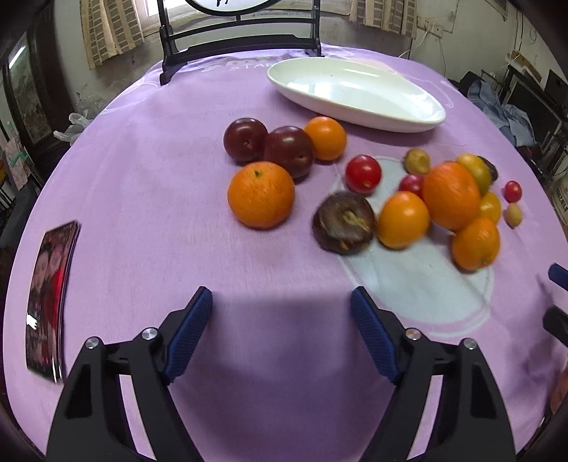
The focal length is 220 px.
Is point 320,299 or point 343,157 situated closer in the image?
point 320,299

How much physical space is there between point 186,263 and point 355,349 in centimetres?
11.6

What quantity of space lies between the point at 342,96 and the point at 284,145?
0.184m

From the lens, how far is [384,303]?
0.382ft

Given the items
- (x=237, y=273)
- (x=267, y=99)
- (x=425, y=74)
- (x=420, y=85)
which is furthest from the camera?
(x=425, y=74)

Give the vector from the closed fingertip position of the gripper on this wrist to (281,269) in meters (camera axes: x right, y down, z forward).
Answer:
(0.001, -0.013, 0.000)

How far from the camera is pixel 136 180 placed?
0.570 ft

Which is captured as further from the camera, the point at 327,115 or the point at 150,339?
the point at 327,115

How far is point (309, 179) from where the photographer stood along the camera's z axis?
0.170m

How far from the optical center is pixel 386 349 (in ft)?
0.215

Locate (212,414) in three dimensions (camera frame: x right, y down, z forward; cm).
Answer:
(-3.7, 9.8, 8.4)

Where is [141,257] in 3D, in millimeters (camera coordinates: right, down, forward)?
(-100, 17, 134)

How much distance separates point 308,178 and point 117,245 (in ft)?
0.541

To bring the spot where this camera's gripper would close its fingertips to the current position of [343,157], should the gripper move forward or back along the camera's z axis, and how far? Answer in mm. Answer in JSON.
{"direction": "forward", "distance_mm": 53}

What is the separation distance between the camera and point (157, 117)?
0.236 meters

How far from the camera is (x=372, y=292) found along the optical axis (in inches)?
4.74

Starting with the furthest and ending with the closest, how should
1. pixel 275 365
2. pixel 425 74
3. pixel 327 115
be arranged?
pixel 425 74 → pixel 327 115 → pixel 275 365

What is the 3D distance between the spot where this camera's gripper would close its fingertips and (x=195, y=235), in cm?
6.9

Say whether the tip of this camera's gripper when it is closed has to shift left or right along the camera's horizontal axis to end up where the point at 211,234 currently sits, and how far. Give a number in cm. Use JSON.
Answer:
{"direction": "left", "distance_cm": 4.7}

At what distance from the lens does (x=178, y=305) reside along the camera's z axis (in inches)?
4.63

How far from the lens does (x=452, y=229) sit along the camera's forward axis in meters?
0.115

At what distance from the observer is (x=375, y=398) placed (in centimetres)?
8.7

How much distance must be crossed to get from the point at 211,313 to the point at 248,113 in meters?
0.219

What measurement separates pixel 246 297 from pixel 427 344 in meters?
0.096

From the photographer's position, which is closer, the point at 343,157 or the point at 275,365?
the point at 275,365

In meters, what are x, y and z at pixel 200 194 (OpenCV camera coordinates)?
(-0.063, -0.031, 0.162)

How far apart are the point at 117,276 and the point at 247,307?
102mm
